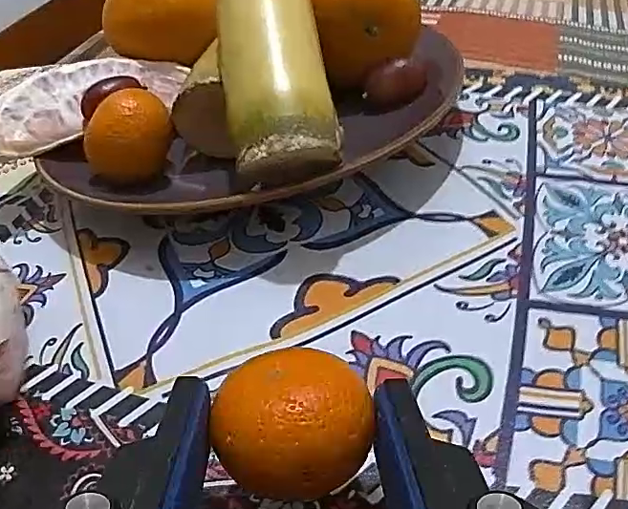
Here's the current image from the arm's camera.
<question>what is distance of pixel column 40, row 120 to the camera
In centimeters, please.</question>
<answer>22.9 centimeters</answer>
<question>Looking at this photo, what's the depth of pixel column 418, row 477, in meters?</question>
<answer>0.087 meters</answer>
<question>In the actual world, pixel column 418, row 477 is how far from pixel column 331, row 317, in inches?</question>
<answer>3.7 inches</answer>
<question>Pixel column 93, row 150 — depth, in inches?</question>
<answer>8.3 inches</answer>
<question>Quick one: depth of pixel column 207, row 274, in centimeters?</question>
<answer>19.8 centimeters</answer>
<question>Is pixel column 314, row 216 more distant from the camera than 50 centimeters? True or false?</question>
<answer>false</answer>
